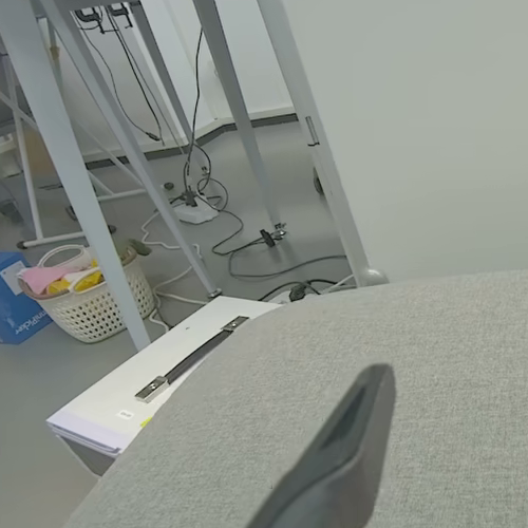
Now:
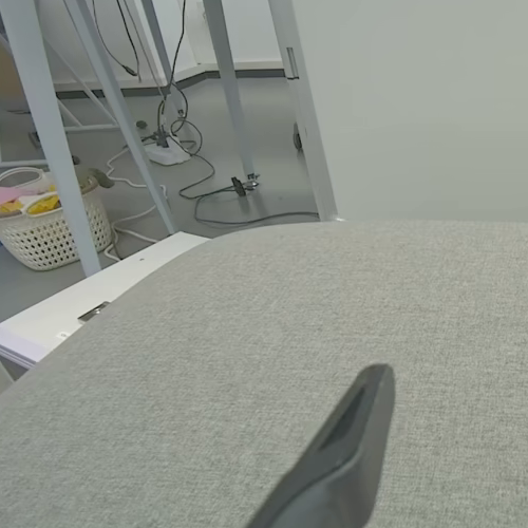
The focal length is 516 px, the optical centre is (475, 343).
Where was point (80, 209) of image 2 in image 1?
[123, 281]
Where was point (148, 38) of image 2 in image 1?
[166, 103]
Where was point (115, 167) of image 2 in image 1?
[149, 231]
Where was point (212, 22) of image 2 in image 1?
[224, 77]
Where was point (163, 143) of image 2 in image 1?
[191, 202]
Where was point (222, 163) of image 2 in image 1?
[249, 215]
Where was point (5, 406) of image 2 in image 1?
[90, 520]
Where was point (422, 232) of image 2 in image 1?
[459, 294]
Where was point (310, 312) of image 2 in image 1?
hidden
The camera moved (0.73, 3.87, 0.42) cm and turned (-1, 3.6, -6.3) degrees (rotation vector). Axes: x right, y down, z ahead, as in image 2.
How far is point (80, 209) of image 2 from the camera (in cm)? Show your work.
Match in image 1: (123, 281)
Lens distortion: too large to triangulate
Depth ≈ 95.6 cm
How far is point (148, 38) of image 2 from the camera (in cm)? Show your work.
Match in image 1: (166, 103)
Lens distortion: too large to triangulate
Depth ≈ 217.3 cm
